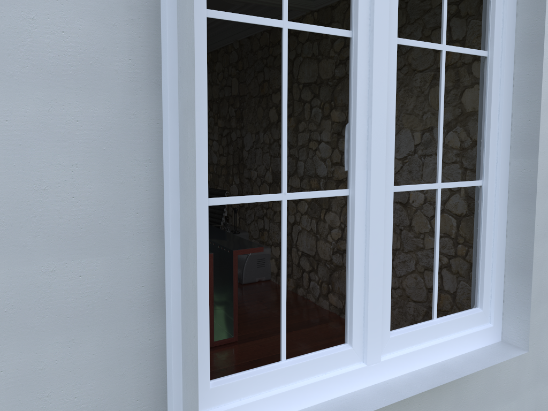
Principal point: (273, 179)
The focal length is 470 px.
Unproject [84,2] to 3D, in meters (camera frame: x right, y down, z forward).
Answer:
(-0.51, -0.48, 1.29)

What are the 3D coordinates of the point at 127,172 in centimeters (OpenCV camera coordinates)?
(-43, -2, 138)

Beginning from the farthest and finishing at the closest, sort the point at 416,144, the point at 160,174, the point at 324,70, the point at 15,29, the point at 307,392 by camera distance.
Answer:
the point at 324,70, the point at 416,144, the point at 307,392, the point at 160,174, the point at 15,29

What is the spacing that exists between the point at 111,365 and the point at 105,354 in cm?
4

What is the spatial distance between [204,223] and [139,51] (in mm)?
534

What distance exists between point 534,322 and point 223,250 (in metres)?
2.20

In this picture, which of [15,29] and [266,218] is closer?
[15,29]

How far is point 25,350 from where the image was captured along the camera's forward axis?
1277 millimetres

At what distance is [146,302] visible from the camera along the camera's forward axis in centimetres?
143

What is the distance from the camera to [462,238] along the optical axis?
3.10 meters

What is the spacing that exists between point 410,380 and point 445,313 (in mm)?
1612

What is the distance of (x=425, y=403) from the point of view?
2117 mm

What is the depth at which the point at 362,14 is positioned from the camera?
1.62m

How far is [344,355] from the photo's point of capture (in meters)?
1.69

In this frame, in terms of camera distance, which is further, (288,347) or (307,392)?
(288,347)

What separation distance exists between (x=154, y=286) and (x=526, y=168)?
1.58 meters

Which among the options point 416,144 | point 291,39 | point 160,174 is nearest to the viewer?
point 160,174

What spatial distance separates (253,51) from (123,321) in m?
4.50

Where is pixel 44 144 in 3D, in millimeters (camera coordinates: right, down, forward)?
(-612, -93, 1261)

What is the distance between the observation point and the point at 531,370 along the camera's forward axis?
2527 millimetres

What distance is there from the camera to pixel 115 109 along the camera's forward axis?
1.35 metres

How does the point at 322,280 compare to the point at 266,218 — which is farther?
the point at 266,218

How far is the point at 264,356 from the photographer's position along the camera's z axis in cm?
348
